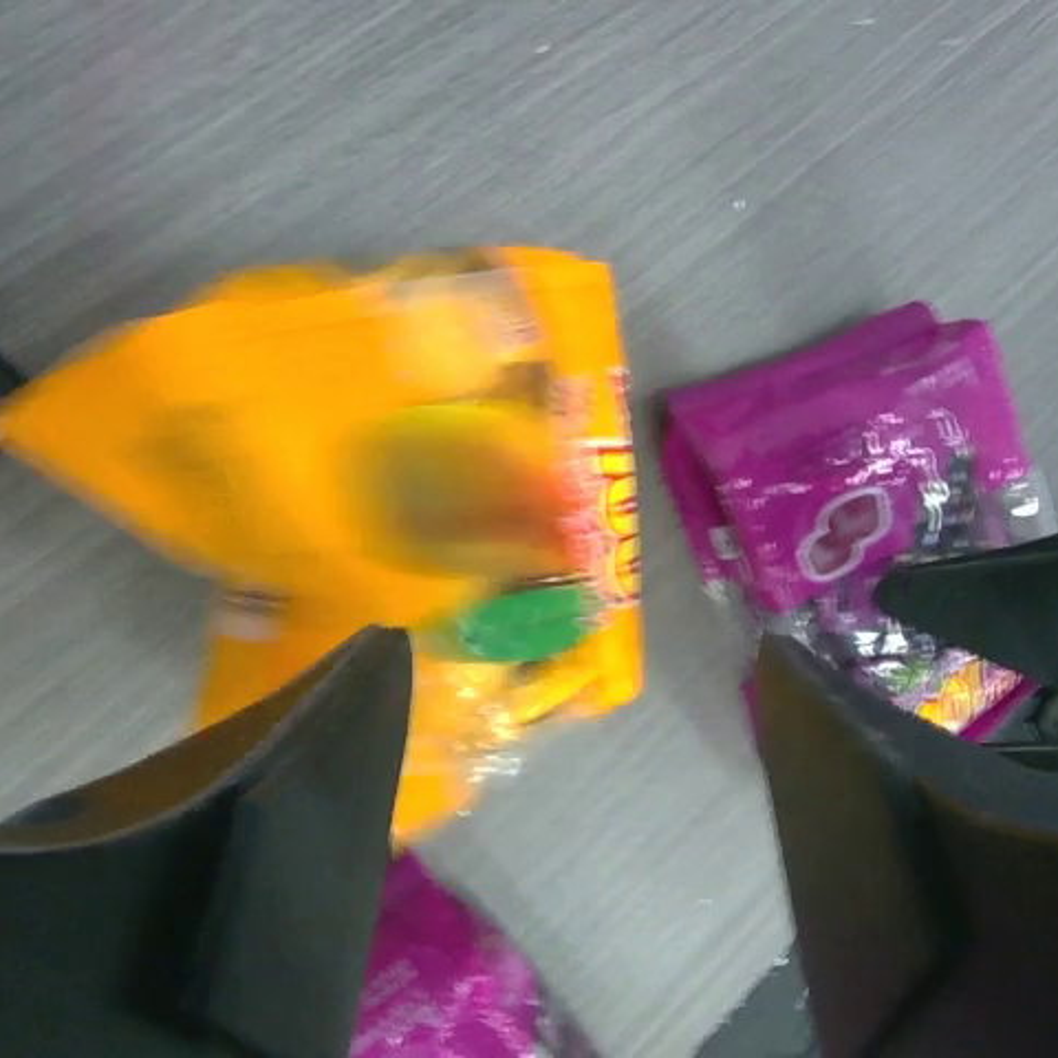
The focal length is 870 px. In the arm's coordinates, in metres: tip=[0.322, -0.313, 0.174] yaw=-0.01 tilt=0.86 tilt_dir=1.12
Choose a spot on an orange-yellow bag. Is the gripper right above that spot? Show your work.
Orange-yellow bag: at (393, 446)
Spot straight below the gripper: (464, 581)
Gap right in the picture ≈ -0.015 m
Gap up in the picture ≈ 0.032 m
Picture right, in the arm's axes = (cos(yaw), sin(yaw)) = (cos(-0.01), sin(-0.01)) = (1.000, -0.010)
Picture up, in the arm's axes = (-sin(yaw), cos(yaw)) = (0.010, 1.000)
Move = gap right * picture right + gap up * picture up = -0.015 * (1.000, -0.010) + 0.032 * (0.010, 1.000) = (-0.015, 0.032) m
Target = tip + move = (0.322, -0.313) + (-0.015, 0.032) = (0.307, -0.281) m
Length of the move = sqrt((-0.015)^2 + 0.032^2) = 0.035 m
Lined up (within 0.02 m)? 0.035 >= 0.02, so no
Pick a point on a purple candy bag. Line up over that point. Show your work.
Purple candy bag: at (840, 461)
Spot straight below the gripper: (464, 581)
Gap right in the picture ≈ 0.150 m
Gap up in the picture ≈ 0.024 m
Picture right, in the arm's axes = (cos(yaw), sin(yaw)) = (cos(-0.01), sin(-0.01)) = (1.000, -0.010)
Picture up, in the arm's axes = (-sin(yaw), cos(yaw)) = (0.010, 1.000)
Move = gap right * picture right + gap up * picture up = 0.150 * (1.000, -0.010) + 0.024 * (0.010, 1.000) = (0.150, 0.022) m
Target = tip + move = (0.322, -0.313) + (0.150, 0.022) = (0.472, -0.291) m
Length of the move = sqrt(0.150^2 + 0.022^2) = 0.152 m
Already lined up (within 0.02 m)? 0.152 >= 0.02, so no
